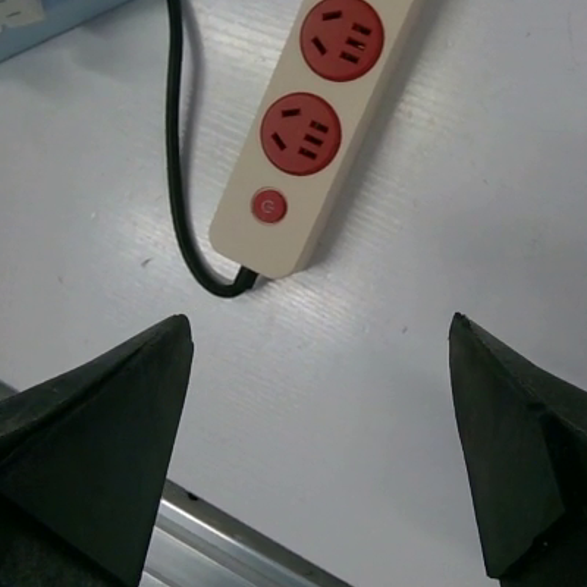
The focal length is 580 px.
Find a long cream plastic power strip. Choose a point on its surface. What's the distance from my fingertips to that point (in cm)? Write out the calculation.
Where the fingertips would meet: pixel (316, 330), depth ≈ 14.9 cm
Long cream plastic power strip: pixel (278, 198), depth ≈ 26.2 cm
Forward = object depth - fingertip depth = 26.2 - 14.9 = 11.3 cm
Right of the fingertips ≈ -2.2 cm
Down from the fingertips ≈ -4.5 cm
Distance = sqrt(forward^2 + right^2 + down^2) = sqrt(11.3^2 + (-2.2)^2 + (-4.5)^2) = 12.4 cm
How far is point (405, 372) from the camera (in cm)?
28.5
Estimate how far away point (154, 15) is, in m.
0.30
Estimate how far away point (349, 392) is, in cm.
29.3
